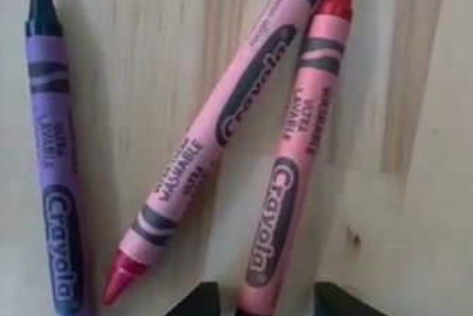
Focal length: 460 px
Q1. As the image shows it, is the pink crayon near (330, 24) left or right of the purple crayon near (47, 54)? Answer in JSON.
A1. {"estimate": "right"}

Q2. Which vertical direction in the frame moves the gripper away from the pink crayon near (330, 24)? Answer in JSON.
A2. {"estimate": "down"}

